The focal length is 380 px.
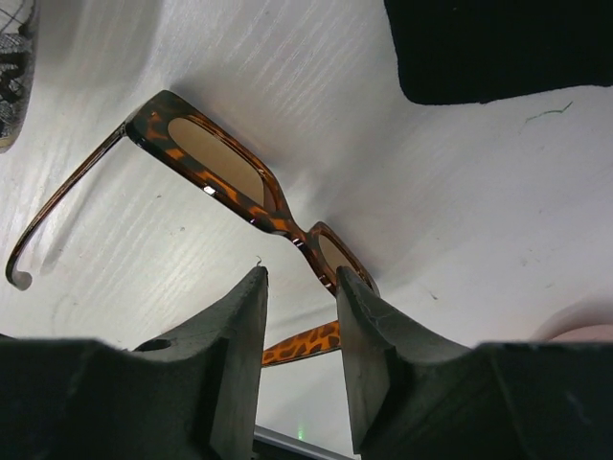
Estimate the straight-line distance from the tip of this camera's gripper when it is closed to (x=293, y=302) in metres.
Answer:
0.075

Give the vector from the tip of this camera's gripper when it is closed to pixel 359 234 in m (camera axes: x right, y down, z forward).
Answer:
(0.028, -0.015, 0.037)

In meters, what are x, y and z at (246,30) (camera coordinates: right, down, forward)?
(-0.021, -0.071, 0.131)

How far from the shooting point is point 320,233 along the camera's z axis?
17.1 centimetres

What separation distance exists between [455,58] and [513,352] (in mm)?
110

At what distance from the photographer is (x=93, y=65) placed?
0.140m

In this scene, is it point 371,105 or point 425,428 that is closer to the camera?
point 425,428

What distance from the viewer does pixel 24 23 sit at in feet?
0.294

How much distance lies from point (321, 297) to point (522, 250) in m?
0.109

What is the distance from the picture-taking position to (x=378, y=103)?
5.74 inches

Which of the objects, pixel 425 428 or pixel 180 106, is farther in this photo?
pixel 180 106

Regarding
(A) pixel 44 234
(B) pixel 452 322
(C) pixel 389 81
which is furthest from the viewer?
(B) pixel 452 322

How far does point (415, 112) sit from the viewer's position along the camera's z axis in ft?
0.484

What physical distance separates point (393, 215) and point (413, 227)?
13 mm

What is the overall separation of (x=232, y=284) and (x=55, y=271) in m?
0.101

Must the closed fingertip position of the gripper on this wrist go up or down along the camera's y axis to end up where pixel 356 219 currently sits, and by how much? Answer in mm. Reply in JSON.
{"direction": "up", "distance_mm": 22}

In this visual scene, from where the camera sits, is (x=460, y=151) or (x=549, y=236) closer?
(x=460, y=151)

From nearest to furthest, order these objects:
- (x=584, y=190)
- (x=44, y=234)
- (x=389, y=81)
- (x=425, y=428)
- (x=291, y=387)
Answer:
1. (x=425, y=428)
2. (x=389, y=81)
3. (x=584, y=190)
4. (x=44, y=234)
5. (x=291, y=387)

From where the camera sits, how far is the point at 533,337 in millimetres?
235

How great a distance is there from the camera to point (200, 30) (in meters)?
0.131

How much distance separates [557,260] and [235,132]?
0.175 m

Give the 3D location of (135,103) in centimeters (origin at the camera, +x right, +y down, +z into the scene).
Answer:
(-6.8, -5.1, 14.8)

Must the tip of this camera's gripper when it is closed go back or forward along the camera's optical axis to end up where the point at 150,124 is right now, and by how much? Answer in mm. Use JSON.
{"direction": "back", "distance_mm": 28}

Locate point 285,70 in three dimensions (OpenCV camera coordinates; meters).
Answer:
(-0.008, -0.060, 0.139)

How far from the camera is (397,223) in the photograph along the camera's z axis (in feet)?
0.598

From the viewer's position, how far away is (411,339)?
77 mm

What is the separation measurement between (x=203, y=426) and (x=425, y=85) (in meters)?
0.118
